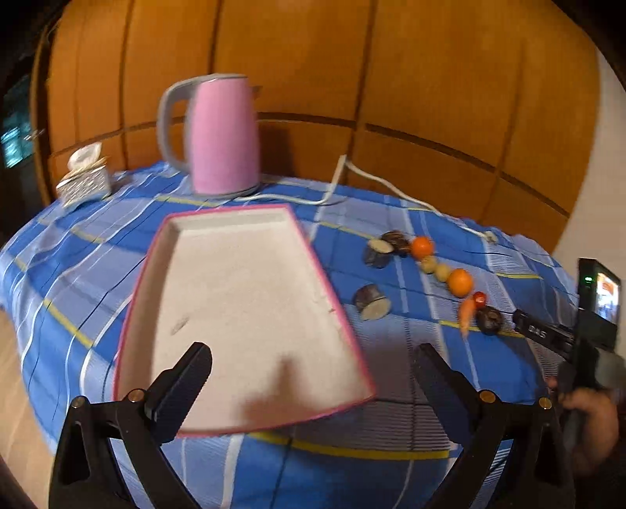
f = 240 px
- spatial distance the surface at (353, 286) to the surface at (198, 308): 6.8 inches
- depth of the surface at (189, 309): 8.5 inches
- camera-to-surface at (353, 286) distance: 11.0 inches
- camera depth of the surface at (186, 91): 11.3 inches
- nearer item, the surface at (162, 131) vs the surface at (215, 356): the surface at (215, 356)
